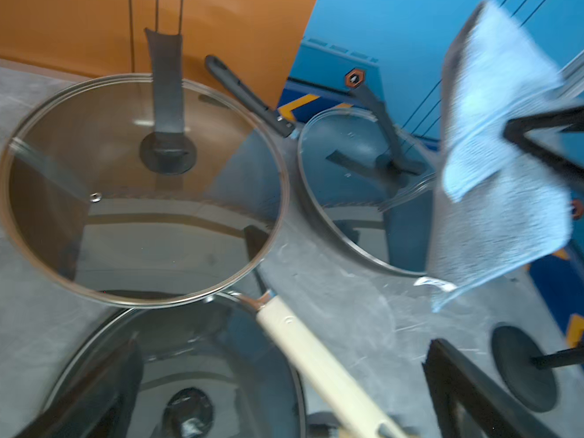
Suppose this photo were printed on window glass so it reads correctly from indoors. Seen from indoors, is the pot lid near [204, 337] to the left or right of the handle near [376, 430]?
left
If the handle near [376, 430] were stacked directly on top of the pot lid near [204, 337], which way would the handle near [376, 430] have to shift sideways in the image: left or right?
left
